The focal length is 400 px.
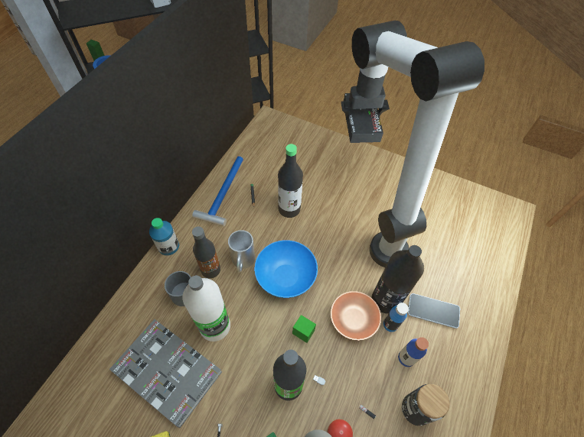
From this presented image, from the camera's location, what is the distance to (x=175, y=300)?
1.14m

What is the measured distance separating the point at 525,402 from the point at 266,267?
1.39 metres

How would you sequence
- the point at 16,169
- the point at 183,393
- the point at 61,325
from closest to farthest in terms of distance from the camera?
1. the point at 16,169
2. the point at 183,393
3. the point at 61,325

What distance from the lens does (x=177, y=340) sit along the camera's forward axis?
3.595 feet

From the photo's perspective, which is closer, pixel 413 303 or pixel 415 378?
pixel 415 378

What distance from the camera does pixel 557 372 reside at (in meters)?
1.83

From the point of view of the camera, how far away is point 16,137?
2.584 ft

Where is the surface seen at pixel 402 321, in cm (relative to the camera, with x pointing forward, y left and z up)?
(107.1, -29.5, -27.6)

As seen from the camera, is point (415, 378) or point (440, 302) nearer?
point (415, 378)

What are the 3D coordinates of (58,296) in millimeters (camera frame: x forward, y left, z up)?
(1059, 615, -205)

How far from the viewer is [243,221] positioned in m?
1.34

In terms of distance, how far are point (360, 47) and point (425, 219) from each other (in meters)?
0.48

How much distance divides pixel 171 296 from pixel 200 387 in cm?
25.6

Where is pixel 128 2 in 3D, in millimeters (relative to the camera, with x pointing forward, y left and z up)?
(1506, 612, 808)

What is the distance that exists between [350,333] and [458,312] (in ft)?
1.09

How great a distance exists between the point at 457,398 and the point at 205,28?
125.3cm

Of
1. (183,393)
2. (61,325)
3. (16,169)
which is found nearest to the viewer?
(16,169)

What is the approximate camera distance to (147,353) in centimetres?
107.5

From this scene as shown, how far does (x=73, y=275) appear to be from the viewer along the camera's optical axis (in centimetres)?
108.0

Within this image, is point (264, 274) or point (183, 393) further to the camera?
point (264, 274)

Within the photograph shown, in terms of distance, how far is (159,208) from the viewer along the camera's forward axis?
4.408 feet

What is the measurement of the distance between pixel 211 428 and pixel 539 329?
66.39 inches

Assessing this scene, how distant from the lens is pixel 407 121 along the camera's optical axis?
269.3 centimetres
